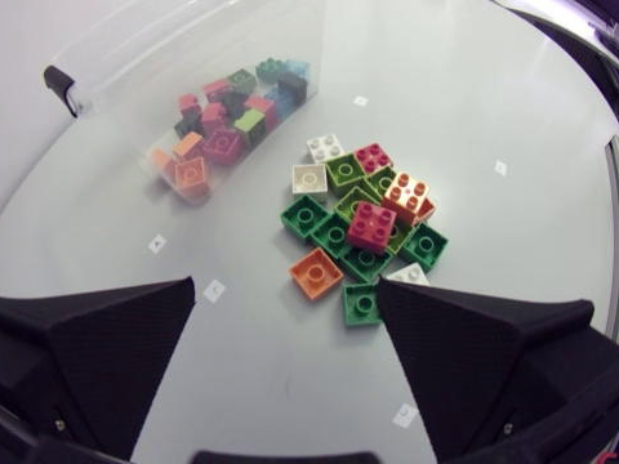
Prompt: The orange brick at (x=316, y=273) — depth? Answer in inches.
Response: It's 9.3 inches away.

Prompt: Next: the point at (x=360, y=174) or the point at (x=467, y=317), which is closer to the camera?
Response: Should be the point at (x=467, y=317).

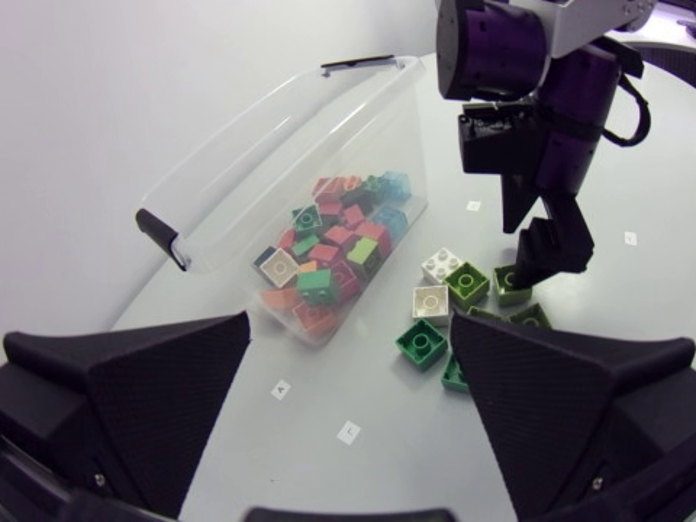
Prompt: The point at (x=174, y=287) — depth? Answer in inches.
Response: It's 18.6 inches away.

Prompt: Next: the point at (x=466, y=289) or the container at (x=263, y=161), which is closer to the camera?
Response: Should be the point at (x=466, y=289).

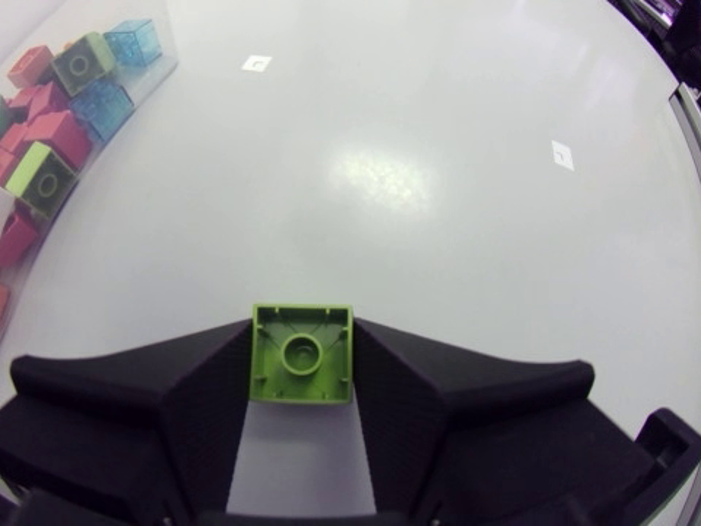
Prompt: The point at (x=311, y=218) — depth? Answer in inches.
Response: It's 5.5 inches away.

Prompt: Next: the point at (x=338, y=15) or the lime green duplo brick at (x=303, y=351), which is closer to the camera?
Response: Should be the lime green duplo brick at (x=303, y=351).

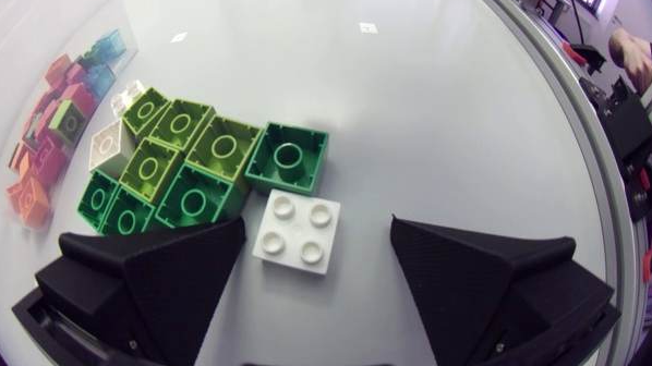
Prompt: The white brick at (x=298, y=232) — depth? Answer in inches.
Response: It's 3.9 inches away.

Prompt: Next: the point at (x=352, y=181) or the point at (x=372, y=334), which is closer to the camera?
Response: Should be the point at (x=372, y=334).

